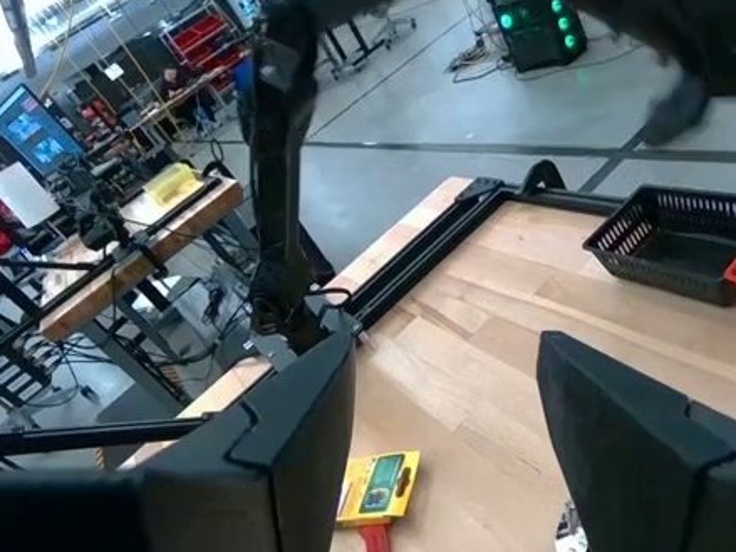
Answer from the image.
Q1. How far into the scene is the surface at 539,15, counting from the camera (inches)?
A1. 136.8

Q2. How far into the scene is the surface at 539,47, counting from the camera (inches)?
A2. 143.0

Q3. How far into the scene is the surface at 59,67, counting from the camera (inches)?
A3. 172.9

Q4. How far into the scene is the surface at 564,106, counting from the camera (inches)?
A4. 123.2

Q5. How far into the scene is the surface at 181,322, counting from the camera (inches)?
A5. 124.2

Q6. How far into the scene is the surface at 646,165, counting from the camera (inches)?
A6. 91.1

